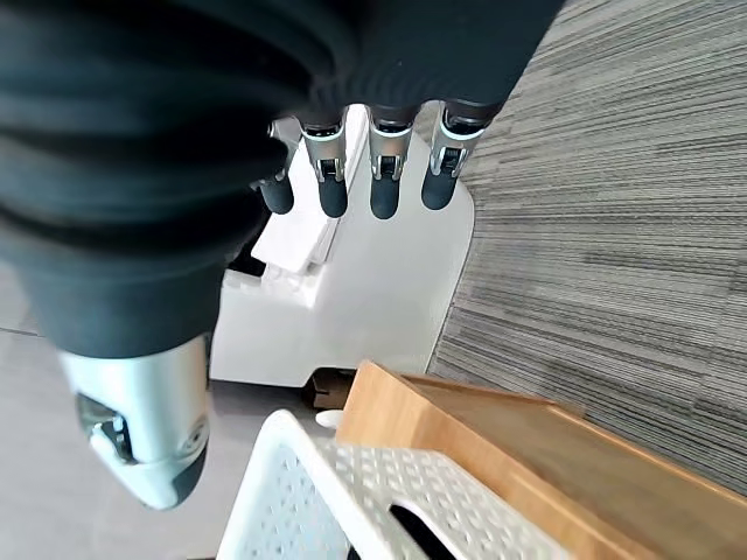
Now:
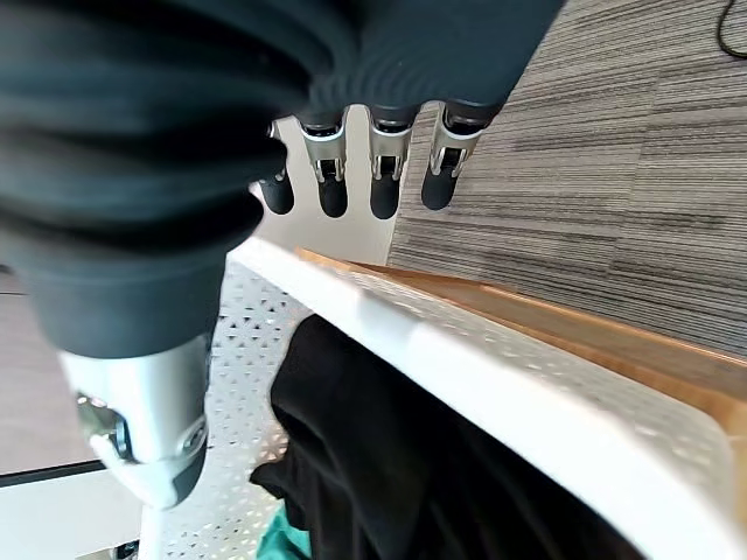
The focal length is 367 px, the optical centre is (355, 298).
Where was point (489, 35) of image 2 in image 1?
on the gripper
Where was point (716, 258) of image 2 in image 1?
out of view
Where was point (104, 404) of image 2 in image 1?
on the gripper
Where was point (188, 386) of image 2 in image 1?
on the gripper
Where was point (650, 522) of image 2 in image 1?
out of view
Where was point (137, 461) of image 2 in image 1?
on the gripper
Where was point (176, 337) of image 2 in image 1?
on the gripper
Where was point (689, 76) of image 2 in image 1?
out of view
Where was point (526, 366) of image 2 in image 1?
out of view
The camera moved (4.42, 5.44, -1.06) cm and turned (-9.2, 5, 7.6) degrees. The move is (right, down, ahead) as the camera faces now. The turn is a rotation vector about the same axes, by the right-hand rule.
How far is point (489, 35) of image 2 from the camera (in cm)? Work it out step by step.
Match in image 1: it moves with the camera, so can't triangulate
Estimated depth ≈ 6.8 cm
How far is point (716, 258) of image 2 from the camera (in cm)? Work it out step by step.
Match in image 1: out of view, so can't triangulate
Estimated depth ≈ 53.2 cm
